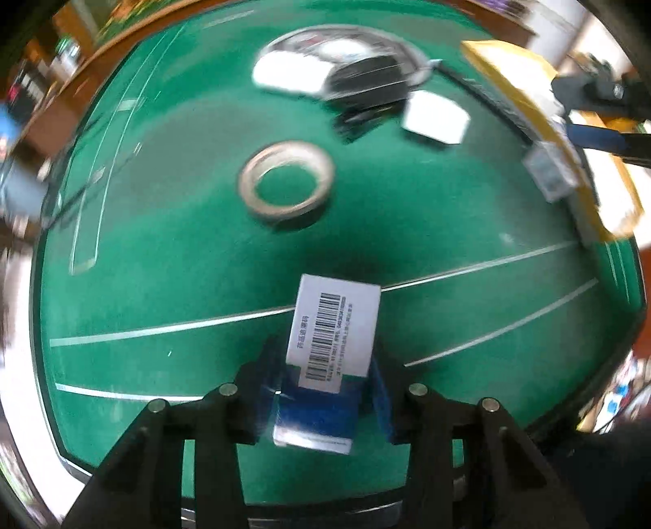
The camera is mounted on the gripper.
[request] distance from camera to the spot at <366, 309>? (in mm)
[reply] Roughly 97mm from the viewpoint.
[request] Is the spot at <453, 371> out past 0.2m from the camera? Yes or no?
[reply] No.
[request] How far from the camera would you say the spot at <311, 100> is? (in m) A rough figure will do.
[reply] It's about 0.17m away.
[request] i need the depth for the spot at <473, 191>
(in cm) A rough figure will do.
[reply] 15cm, roughly.
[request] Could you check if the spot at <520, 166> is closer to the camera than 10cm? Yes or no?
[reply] No.
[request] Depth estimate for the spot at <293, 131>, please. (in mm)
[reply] The spot at <293, 131> sits about 165mm away.
